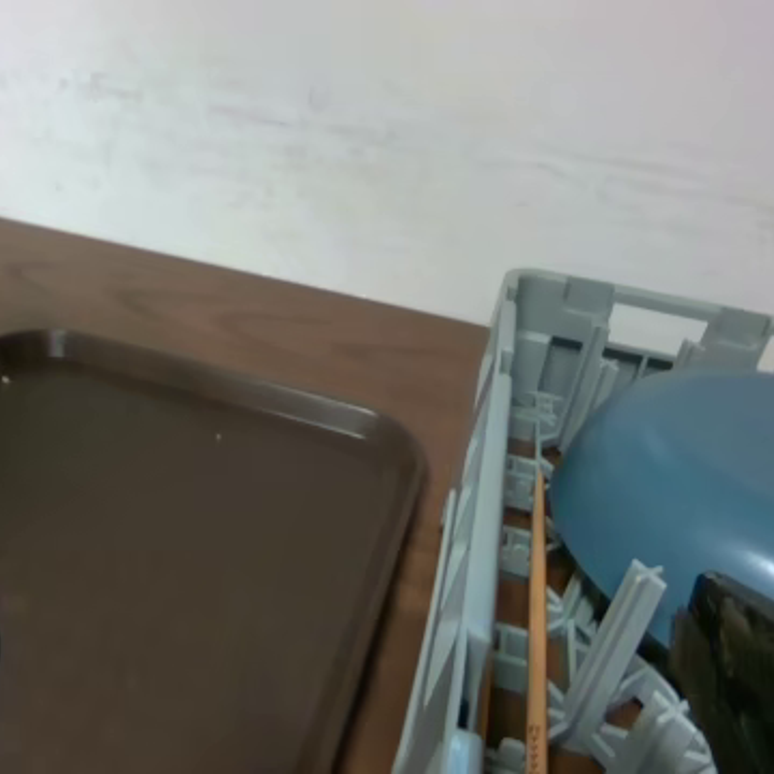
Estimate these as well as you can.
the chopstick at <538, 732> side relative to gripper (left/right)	Right.
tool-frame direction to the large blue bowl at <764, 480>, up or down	Down.
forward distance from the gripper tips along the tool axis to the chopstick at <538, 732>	9.9 cm.
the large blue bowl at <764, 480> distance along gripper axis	15.1 cm.
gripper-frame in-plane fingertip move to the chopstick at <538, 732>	Right 7.4 cm / down 14.1 cm.
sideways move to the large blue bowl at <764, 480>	Right 16.4 cm.
